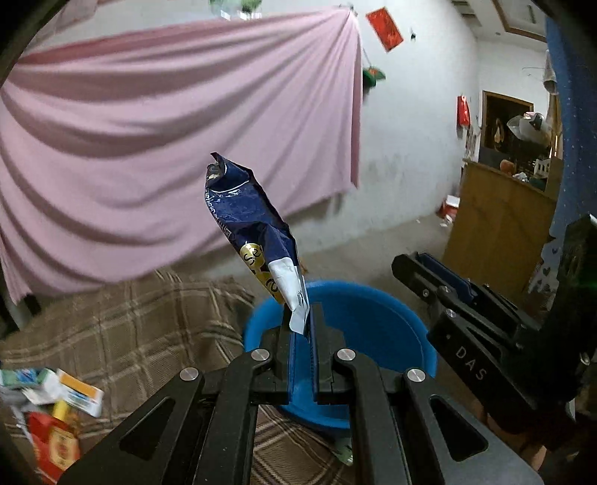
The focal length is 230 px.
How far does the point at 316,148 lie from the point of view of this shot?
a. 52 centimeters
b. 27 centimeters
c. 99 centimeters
c.
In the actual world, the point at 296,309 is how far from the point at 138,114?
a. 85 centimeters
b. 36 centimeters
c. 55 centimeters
a.
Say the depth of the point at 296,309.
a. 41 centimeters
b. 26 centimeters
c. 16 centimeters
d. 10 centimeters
d.
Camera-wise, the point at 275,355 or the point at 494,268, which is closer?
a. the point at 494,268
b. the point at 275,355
b.
